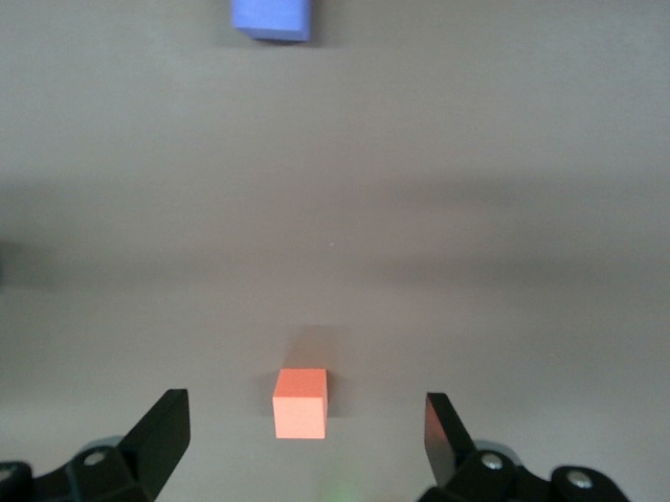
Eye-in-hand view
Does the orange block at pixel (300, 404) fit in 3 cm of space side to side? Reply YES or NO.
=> NO
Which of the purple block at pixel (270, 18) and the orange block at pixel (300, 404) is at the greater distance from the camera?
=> The orange block
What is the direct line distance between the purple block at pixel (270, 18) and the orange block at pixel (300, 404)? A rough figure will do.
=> 41 cm
